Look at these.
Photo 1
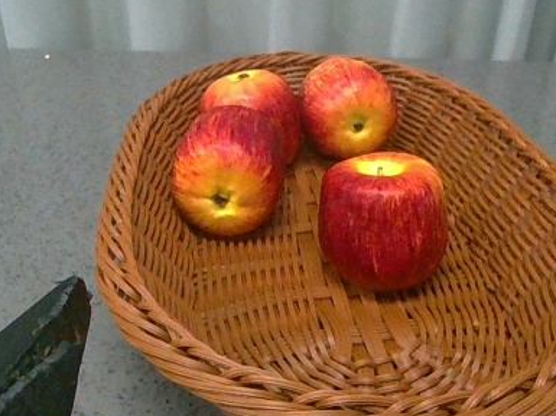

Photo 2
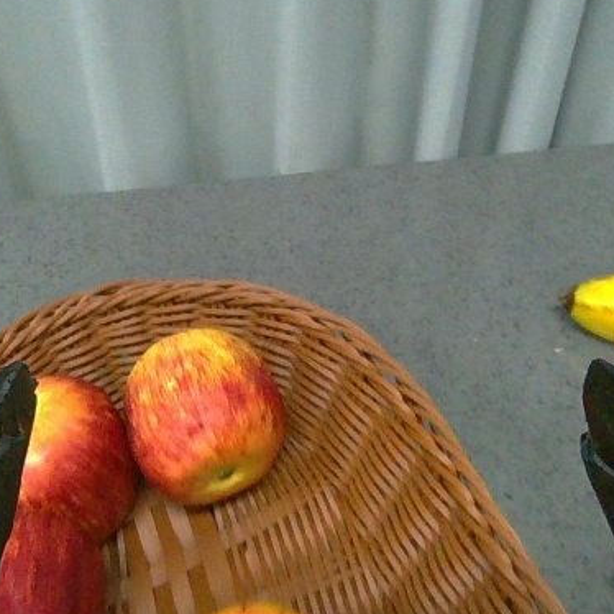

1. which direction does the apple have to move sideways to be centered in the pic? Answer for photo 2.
right
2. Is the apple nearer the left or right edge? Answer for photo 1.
right
